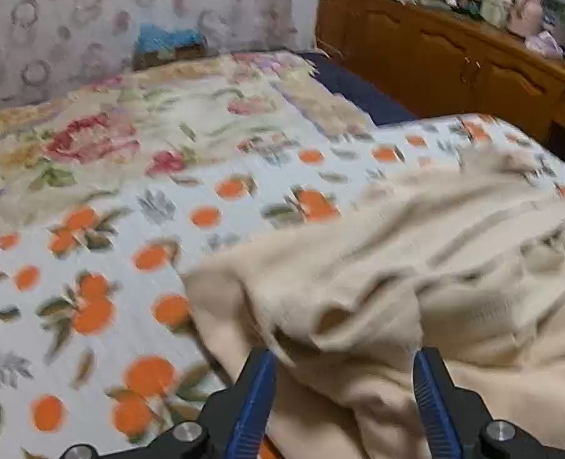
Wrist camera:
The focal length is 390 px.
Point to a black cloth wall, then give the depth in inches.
Not found
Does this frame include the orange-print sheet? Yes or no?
Yes
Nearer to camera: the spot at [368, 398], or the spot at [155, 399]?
spot at [368, 398]
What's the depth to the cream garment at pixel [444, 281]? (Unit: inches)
5.6
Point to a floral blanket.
[100, 144]
